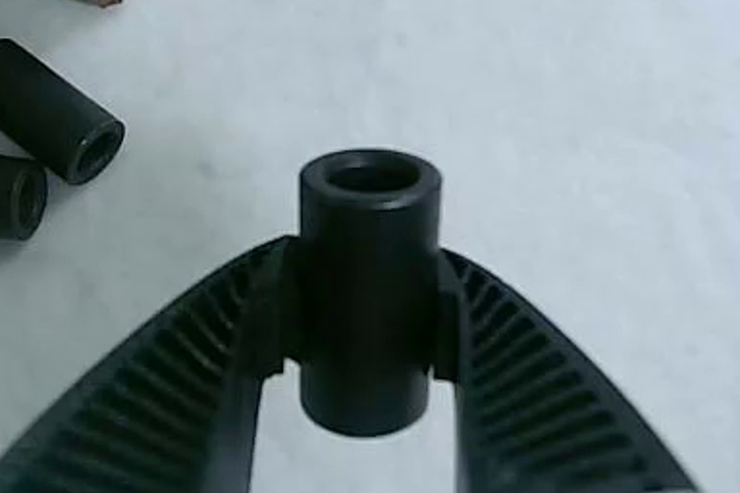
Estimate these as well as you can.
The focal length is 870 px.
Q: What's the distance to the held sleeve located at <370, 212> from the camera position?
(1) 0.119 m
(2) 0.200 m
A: 1
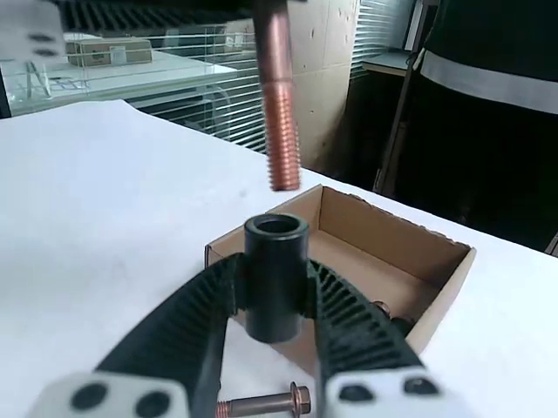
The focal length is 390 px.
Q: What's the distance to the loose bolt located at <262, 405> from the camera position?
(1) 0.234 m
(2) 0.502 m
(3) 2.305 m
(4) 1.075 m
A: 1
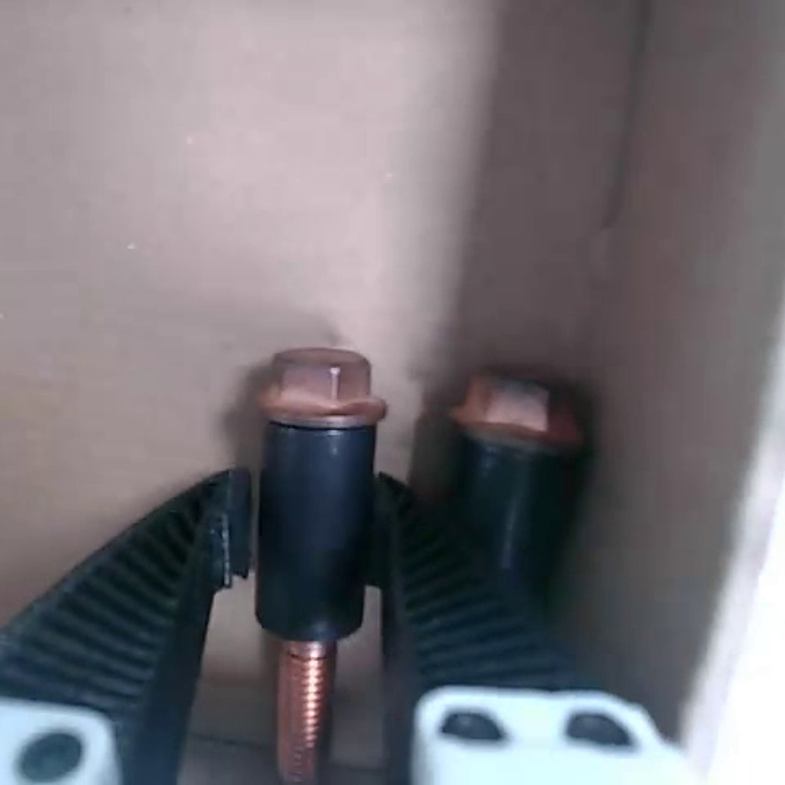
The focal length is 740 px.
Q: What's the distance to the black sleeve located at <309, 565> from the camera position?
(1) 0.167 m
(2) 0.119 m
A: 2
